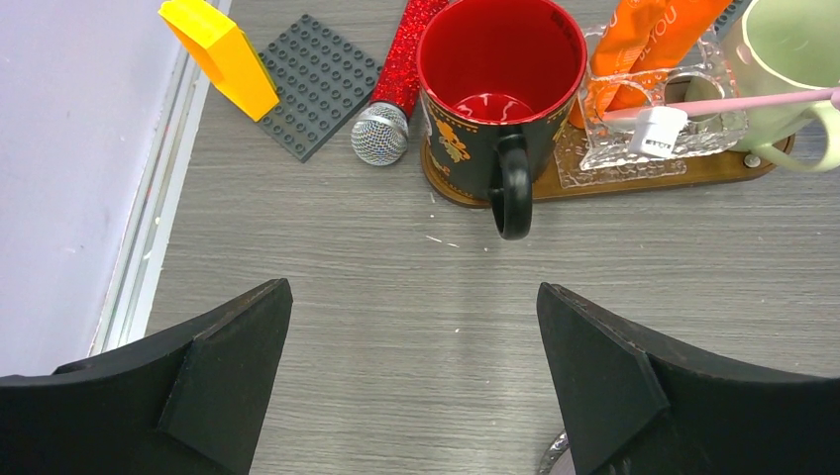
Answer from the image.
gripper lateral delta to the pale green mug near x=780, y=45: Right by 276 mm
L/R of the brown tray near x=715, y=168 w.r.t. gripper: Right
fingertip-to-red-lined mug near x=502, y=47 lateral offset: Right by 65 mm
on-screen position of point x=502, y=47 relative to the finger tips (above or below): Above
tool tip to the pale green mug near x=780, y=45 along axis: 235 mm
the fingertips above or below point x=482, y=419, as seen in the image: Above
